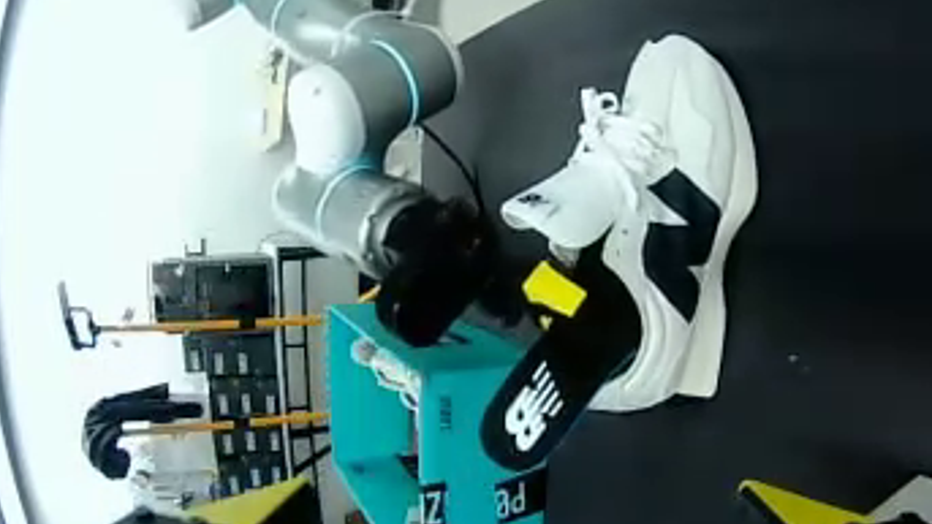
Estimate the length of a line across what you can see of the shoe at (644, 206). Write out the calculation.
True size ≈ 23.5 cm
Opposite edges: (591, 91), (719, 367)
Size in the image = √((719 - 591)² + (367 - 91)²) = 304 px
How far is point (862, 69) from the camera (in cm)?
30.7
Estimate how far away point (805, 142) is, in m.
0.352
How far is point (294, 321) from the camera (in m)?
2.537
